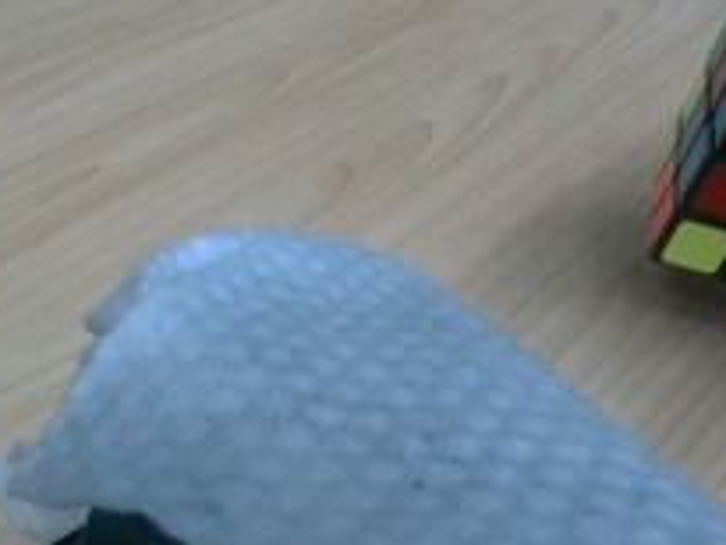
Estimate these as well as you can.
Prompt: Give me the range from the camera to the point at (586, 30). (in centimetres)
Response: 37.5 cm

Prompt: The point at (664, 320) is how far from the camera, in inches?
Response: 10.3 in

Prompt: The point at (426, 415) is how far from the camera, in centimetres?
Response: 7.6 cm

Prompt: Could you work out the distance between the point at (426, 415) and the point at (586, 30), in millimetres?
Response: 337 mm

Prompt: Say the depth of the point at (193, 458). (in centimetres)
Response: 7.2 cm

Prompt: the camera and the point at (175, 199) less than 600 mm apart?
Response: Yes

